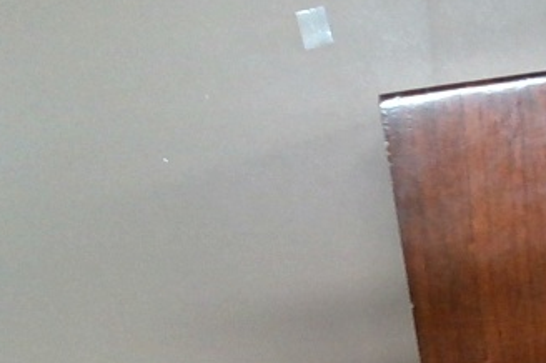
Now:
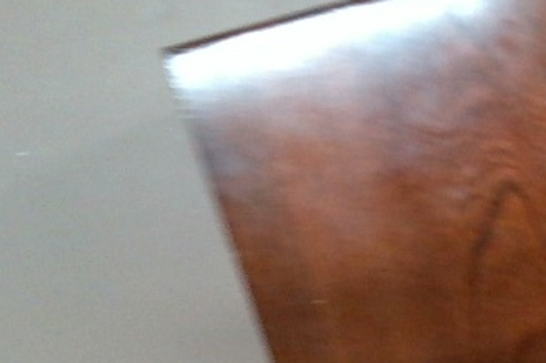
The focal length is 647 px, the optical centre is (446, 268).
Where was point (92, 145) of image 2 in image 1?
[233, 160]
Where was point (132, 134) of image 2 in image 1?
[274, 153]
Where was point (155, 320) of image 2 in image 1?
[267, 338]
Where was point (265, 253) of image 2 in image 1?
[442, 308]
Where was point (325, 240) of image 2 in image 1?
[504, 302]
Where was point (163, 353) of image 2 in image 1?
out of view
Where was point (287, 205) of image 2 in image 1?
[472, 263]
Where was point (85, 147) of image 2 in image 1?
[227, 161]
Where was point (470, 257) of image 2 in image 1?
out of view
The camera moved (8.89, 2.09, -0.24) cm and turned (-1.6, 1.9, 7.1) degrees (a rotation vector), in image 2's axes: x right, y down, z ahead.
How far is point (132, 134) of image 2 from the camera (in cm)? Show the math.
Match in image 1: (274, 153)
Lens distortion: small
Corrected for the turn = (274, 153) rotated by (1.6, -1.9, -7.1) degrees = (236, 157)
Shift in x = 236 - 132 = 104 px
Pixels from centre = 236 - 446 = -210 px
Depth = (focal length * move right - pixels from centre * move ahead) / shift = (647 * 8.89 - (-210) * (-0.24)) / 104 = (5751.83 - 50.4) / 104 = 5701.43 / 104 = 54.8 cm
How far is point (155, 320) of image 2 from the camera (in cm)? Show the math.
Match in image 1: (267, 338)
Lens distortion: small
Corrected for the turn = (267, 338) rotated by (1.6, -1.9, -7.1) degrees = (253, 343)
Shift in x = 253 - 155 = 98 px
Pixels from centre = 253 - 446 = -193 px
Depth = (focal length * move right - pixels from centre * move ahead) / shift = (647 * 8.89 - (-193) * (-0.24)) / 98 = (5751.83 - 46.32) / 98 = 5705.51 / 98 = 58.2 cm
